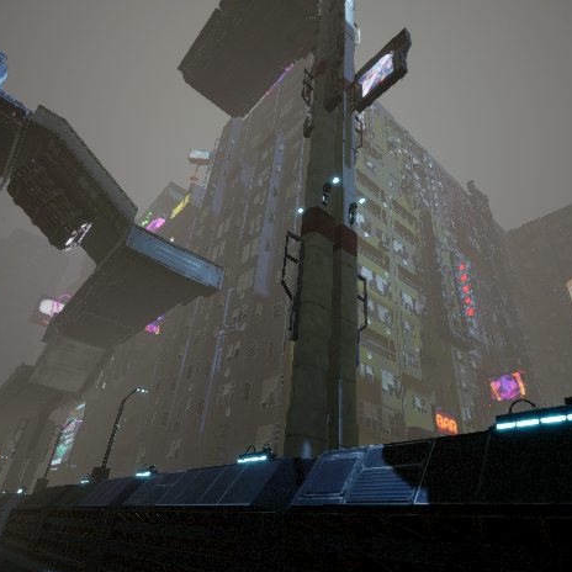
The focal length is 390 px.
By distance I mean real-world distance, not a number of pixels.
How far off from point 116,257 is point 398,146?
4070cm

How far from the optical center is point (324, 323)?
11031 millimetres

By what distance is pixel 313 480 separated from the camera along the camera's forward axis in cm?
530

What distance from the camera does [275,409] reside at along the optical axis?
914 inches

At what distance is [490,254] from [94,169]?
47525 millimetres

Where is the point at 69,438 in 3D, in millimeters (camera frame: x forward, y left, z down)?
(54919, 29223, 20670)

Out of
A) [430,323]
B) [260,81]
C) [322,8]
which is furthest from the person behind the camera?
[430,323]

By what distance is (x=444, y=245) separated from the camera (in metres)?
44.8

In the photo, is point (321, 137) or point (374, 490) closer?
point (374, 490)

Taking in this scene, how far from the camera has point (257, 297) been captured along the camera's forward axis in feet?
95.8

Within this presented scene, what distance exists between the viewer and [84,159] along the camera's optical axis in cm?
2198

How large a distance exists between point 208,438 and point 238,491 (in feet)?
68.2

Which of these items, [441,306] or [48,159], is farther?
[441,306]

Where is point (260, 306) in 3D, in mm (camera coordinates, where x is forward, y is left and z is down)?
(29238, 1807, 1507)

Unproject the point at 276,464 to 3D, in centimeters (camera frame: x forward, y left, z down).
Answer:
(635, 14, 286)

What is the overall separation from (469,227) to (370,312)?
34.0 metres

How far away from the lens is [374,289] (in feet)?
110

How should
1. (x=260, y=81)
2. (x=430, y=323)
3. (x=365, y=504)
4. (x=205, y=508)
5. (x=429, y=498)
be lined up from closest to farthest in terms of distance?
(x=429, y=498) → (x=365, y=504) → (x=205, y=508) → (x=260, y=81) → (x=430, y=323)

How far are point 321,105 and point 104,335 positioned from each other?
88.4 feet

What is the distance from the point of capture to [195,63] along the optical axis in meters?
28.8

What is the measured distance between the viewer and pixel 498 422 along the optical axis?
500 centimetres

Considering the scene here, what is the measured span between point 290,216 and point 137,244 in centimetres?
1445

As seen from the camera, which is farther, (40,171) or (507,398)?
(507,398)
